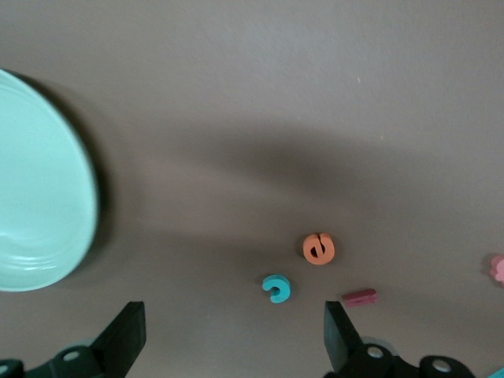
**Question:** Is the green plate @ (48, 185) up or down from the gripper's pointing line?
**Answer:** Up.

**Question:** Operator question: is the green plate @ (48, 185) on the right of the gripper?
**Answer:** No.

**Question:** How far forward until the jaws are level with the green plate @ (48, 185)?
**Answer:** Around 106 millimetres.

